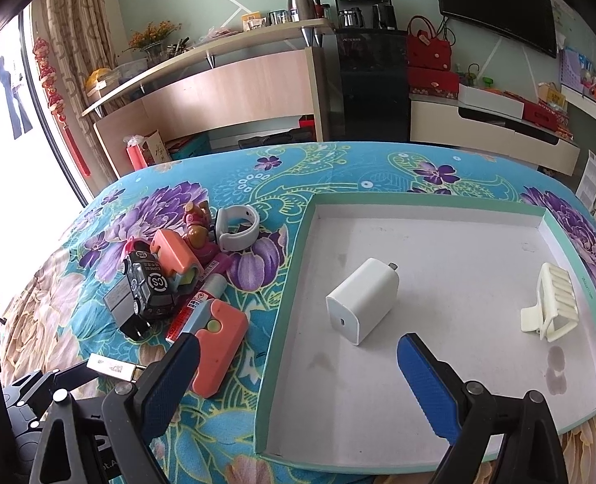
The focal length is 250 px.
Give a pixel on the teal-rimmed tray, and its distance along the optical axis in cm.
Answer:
(285, 312), 16.5 cm

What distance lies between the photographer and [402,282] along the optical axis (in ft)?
0.623

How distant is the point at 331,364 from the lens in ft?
0.495

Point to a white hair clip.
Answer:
[550,307]

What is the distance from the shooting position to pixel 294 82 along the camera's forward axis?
46.37 inches

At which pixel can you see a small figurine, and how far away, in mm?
[197,229], 228 mm

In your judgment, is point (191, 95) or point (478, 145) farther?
point (191, 95)

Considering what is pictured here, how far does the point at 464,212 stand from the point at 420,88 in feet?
4.165

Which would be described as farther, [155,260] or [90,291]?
[90,291]

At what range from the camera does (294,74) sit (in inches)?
45.02

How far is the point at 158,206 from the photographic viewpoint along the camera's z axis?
0.354 m

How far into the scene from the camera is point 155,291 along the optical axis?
0.170 metres

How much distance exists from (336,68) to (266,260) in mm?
1348

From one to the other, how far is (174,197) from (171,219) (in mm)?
59

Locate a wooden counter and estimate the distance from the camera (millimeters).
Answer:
[236, 94], 1262 millimeters

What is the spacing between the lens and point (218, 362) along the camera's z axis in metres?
0.149

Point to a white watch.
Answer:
(236, 227)

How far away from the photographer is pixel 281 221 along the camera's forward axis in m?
0.278

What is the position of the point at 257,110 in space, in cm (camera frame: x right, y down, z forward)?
(-23.4, -78.1, 132.9)

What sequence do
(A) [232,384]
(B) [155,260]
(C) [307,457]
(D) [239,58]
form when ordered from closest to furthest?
(C) [307,457], (A) [232,384], (B) [155,260], (D) [239,58]

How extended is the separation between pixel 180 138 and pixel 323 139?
3.637 feet

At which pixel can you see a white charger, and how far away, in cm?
(361, 307), 13.5 cm

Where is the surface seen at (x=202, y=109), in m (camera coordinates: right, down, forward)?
(-0.587, -0.845, 1.342)
